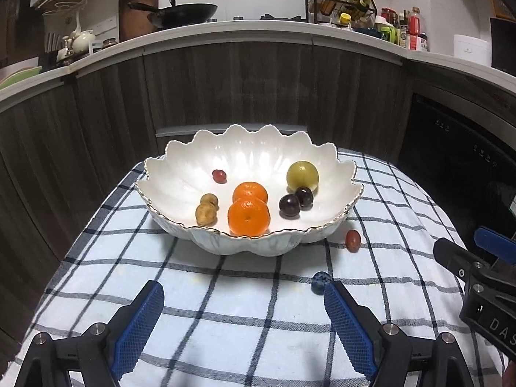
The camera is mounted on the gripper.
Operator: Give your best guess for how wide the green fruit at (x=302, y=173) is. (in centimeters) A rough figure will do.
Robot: 4 cm wide.
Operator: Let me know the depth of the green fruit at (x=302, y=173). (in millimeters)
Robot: 294 mm.
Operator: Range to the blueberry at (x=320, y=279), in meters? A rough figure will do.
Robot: 0.20 m, roughly.
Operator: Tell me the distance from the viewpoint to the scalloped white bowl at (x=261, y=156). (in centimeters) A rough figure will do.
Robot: That's 38 cm.
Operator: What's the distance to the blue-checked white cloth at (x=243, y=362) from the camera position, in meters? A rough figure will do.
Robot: 0.16 m from the camera.
